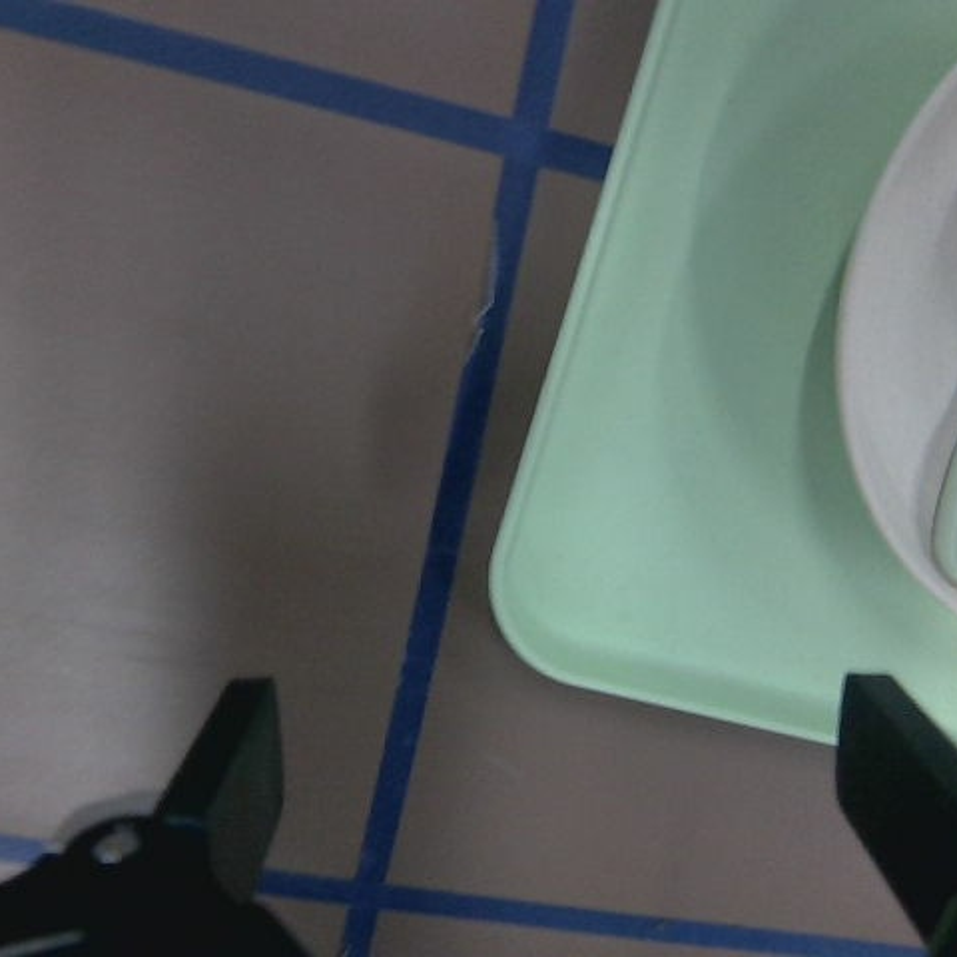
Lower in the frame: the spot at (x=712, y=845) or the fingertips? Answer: The spot at (x=712, y=845).
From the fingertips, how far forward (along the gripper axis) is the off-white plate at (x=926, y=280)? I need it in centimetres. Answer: Around 10.5cm.
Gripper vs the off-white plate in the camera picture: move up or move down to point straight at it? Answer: Up.
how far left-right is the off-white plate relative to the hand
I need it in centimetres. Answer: Right by 10.1cm.
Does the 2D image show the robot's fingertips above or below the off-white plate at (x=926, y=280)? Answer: Below.
